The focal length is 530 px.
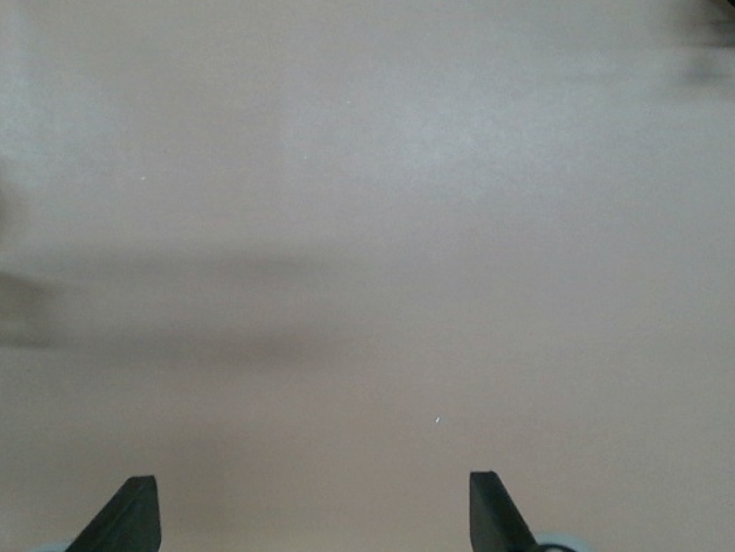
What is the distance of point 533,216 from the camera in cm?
58.7

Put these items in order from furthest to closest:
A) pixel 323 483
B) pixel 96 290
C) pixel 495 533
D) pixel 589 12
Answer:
pixel 323 483 → pixel 96 290 → pixel 589 12 → pixel 495 533

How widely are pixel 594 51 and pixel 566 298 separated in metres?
0.263

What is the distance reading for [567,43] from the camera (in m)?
0.556

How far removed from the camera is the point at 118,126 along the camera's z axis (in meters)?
0.568

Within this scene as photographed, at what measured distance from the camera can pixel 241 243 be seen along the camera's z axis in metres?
0.590

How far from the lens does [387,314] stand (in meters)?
0.605

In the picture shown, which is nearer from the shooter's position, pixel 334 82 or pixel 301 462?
pixel 334 82

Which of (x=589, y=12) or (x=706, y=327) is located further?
(x=706, y=327)

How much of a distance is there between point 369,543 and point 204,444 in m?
0.241

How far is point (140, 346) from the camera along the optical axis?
0.611 m

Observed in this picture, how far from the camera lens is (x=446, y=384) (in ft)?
2.033

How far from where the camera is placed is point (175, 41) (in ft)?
1.815

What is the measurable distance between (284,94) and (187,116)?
108 millimetres

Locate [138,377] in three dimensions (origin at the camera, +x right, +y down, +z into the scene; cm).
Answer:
(-27.3, 12.1, 61.7)

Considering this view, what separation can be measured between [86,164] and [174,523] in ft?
1.470

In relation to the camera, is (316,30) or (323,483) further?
(323,483)

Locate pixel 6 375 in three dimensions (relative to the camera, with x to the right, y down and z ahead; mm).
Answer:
(-435, 119, 615)

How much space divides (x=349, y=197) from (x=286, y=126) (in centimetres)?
10.1

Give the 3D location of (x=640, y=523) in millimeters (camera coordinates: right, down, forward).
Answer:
(337, 307, 651)

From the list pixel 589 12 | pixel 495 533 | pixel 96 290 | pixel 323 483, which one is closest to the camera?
pixel 495 533

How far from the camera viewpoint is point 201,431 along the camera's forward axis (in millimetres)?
628

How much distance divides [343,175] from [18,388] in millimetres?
467
